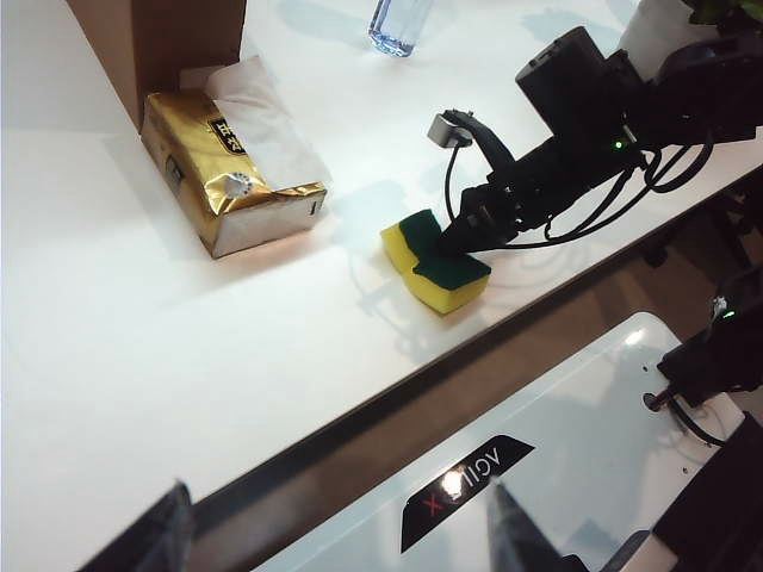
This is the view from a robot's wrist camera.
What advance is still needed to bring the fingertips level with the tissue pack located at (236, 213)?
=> Around 33.0 centimetres.
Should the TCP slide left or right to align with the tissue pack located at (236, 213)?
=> Left.
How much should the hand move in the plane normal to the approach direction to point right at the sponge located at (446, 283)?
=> Right by 5.5 centimetres, down by 15.3 centimetres.
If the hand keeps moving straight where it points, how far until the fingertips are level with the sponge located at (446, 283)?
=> Around 36.4 centimetres.
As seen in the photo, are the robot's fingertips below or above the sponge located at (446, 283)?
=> Below.
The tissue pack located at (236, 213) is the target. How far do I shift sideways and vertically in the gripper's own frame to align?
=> Left by 11.4 centimetres, down by 7.4 centimetres.
